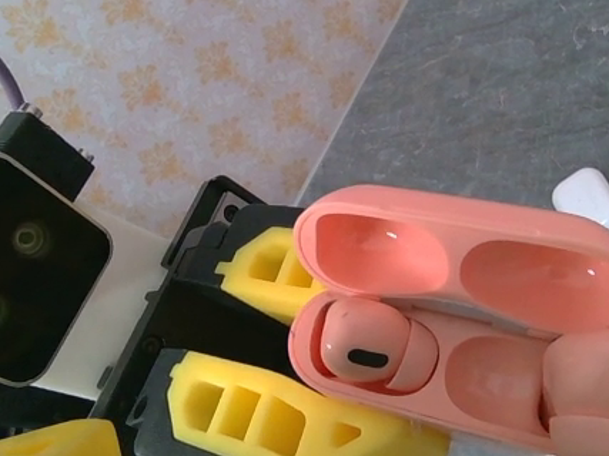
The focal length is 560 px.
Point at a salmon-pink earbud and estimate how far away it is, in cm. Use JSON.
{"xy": [371, 345], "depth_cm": 9.5}
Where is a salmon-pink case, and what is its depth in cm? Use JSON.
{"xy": [501, 278], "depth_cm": 9.6}
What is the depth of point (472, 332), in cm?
10.1
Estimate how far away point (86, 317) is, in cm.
15.3
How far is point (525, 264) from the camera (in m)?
0.094
